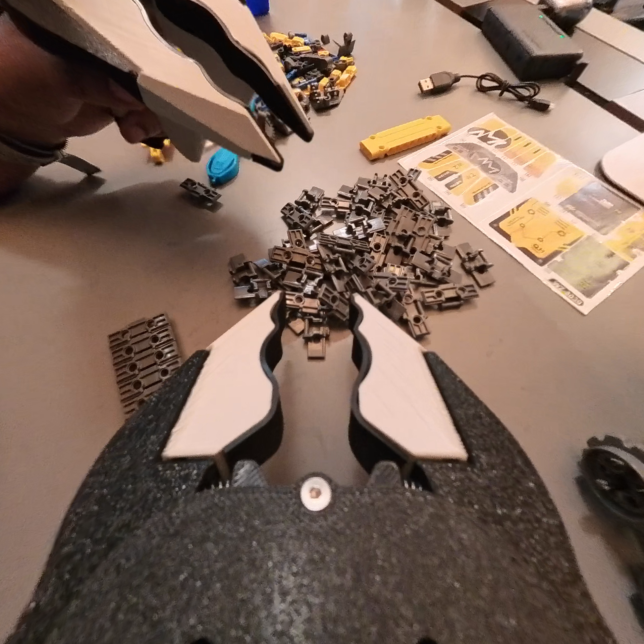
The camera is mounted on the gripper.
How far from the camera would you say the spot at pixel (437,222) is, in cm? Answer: Measured from the camera, the spot at pixel (437,222) is 21.6 cm away.
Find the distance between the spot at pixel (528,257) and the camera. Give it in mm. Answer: Relative to the camera, the spot at pixel (528,257) sits at a depth of 204 mm.
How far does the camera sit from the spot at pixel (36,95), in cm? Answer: Seen from the camera, the spot at pixel (36,95) lies at a depth of 15.3 cm.
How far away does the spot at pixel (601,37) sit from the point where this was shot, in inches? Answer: The depth of the spot at pixel (601,37) is 13.4 in.
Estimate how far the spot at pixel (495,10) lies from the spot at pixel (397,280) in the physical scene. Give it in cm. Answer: Going straight from the spot at pixel (397,280) to the spot at pixel (495,10) covers 41.4 cm.
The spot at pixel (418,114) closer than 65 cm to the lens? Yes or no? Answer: yes
